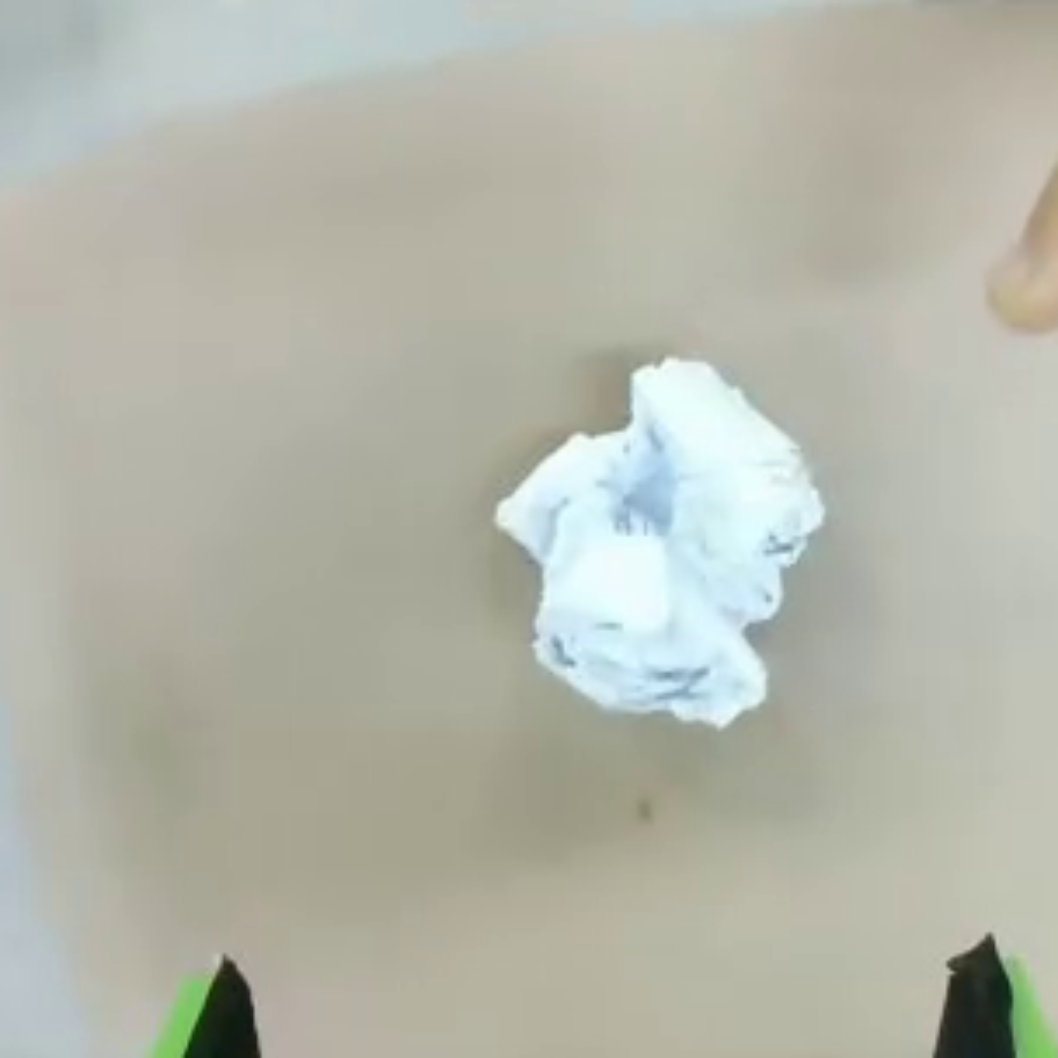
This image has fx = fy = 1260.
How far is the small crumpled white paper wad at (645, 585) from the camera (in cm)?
20.4
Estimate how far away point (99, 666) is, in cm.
23.9
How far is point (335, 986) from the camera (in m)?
0.251
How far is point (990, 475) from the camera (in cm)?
21.6
